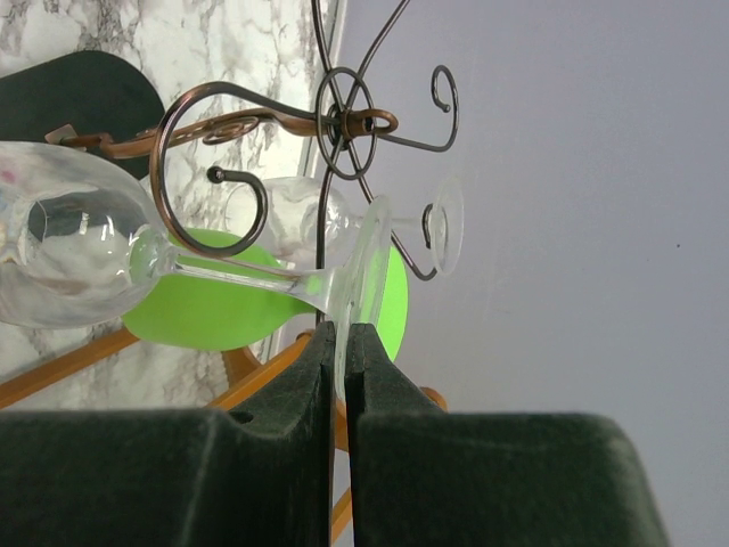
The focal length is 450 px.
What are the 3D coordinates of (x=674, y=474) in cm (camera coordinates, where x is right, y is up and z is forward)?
(30.3, -19.5, 43.5)

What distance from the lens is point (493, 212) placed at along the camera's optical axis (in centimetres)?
56.9

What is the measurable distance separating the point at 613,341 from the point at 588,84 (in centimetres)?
30.6

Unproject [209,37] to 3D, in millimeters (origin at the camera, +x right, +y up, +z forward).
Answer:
(-186, 281, 524)

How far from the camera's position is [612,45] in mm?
529

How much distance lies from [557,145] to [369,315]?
47.9 cm

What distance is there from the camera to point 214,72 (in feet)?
1.76

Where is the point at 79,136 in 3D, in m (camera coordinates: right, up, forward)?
(-0.258, 0.125, 0.397)

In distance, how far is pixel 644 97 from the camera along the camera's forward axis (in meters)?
0.50

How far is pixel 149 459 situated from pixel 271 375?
16.51 inches

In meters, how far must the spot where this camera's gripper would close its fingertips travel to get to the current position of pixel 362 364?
0.04

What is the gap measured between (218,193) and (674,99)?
53.7cm

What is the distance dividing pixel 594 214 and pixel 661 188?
0.07 m

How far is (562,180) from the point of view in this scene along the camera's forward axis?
0.53 meters

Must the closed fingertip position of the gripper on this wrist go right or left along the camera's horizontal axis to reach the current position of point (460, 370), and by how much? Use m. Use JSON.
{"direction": "right", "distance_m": 0.123}

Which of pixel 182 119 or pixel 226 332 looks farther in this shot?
pixel 182 119

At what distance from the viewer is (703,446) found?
428mm

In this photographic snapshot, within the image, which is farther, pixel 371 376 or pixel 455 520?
pixel 371 376

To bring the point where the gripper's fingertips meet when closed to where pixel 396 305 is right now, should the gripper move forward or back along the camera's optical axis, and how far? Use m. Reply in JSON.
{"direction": "forward", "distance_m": 0.109}

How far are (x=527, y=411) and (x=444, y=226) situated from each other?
30.3 cm

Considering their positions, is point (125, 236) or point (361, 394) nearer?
point (361, 394)

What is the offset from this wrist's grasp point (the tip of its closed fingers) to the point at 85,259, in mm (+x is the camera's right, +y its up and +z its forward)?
(-88, 24, 1)

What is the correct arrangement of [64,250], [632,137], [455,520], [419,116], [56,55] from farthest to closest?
1. [419,116]
2. [632,137]
3. [56,55]
4. [64,250]
5. [455,520]

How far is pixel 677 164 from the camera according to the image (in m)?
0.48

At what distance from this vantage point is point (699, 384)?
437 mm

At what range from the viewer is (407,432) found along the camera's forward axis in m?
0.03

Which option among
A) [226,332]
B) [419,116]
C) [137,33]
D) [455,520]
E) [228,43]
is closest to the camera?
[455,520]
